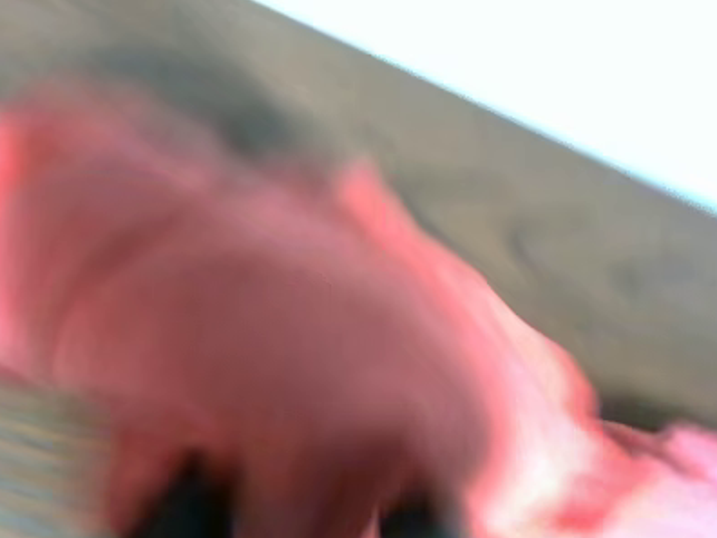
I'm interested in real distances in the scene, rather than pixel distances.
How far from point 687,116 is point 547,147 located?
91 mm

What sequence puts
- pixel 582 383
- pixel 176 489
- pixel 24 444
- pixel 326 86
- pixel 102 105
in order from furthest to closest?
pixel 582 383 → pixel 326 86 → pixel 102 105 → pixel 24 444 → pixel 176 489

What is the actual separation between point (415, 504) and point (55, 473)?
23.2 centimetres

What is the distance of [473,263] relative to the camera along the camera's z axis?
1.313ft

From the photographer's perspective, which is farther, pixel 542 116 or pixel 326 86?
pixel 542 116

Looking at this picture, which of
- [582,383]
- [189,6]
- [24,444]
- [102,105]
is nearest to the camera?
[24,444]

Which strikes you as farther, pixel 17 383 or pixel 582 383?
pixel 582 383

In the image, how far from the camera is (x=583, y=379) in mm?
423

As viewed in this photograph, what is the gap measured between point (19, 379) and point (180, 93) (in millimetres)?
177

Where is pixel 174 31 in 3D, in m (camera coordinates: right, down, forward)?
(-0.109, -0.140, 0.335)

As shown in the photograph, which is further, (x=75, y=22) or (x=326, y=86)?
(x=326, y=86)

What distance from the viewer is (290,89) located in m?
0.365

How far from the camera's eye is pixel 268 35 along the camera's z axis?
1.207 feet

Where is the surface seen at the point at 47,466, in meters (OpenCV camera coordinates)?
(-0.138, 0.088, 0.246)

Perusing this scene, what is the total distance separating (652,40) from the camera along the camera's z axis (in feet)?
1.221

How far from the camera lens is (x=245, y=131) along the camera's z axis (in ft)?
1.119

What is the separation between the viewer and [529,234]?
17.05 inches

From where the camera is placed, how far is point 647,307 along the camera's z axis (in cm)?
47.6

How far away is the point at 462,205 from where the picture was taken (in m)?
0.409

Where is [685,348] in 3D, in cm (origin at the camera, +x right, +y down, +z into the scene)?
(24.9, 6.1, 48.3)

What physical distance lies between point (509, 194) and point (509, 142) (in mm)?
43

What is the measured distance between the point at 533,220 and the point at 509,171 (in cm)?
3.9

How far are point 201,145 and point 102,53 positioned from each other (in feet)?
0.243
